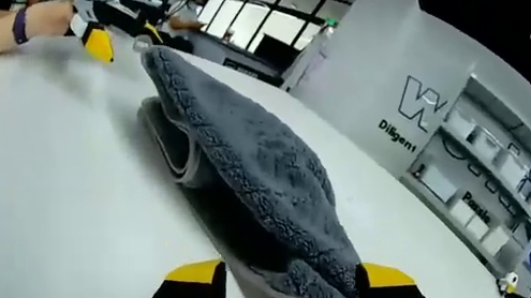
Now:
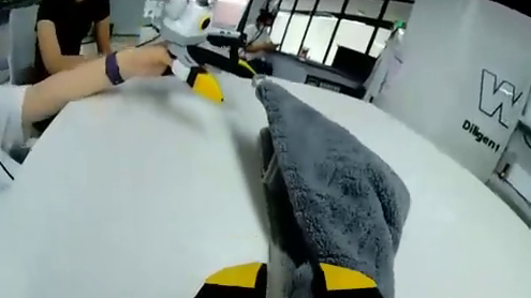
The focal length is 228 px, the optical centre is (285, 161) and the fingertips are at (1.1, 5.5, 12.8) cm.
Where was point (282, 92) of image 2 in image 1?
[184, 64]
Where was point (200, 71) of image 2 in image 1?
[96, 27]
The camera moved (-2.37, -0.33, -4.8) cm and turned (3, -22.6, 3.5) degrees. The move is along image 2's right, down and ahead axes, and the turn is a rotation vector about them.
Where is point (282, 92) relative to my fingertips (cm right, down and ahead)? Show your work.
Match in image 1: (184, 64)
Lens distortion: too large to triangulate
Depth by eye: about 25.7 cm
Right of the camera: about -0.3 cm
Down from the camera: about -8.1 cm
From the fingertips = (right, down, depth) - fingertips = (-0.3, -8.1, 25.7) - (1.1, 5.5, 12.8) = (-1.4, -13.6, 12.9) cm
Would closing now pinch that exact spot? no
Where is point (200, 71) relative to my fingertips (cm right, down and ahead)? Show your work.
Match in image 1: (96, 27)
Lens distortion: too large to triangulate
Depth by eye: about 27.2 cm
Right of the camera: about -11.4 cm
Down from the camera: about -12.1 cm
From the fingertips = (right, down, depth) - fingertips = (-11.4, -12.1, 27.2) - (1.1, 5.5, 12.8) = (-12.5, -17.6, 14.4) cm
Would closing now pinch that exact spot? no
